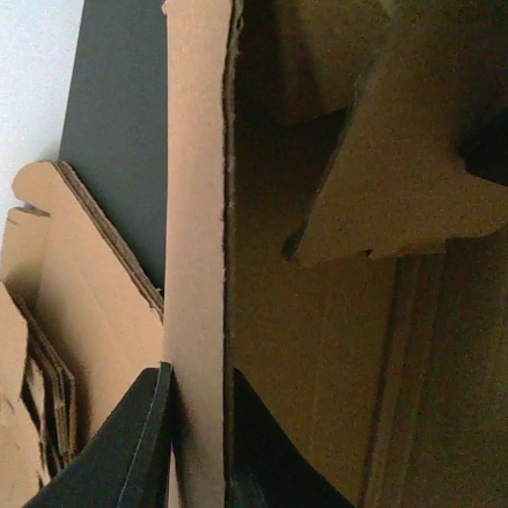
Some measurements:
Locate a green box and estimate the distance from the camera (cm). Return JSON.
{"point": null, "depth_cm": null}
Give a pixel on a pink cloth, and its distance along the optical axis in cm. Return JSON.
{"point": null, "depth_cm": null}
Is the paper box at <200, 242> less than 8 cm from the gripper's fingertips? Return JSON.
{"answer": true}
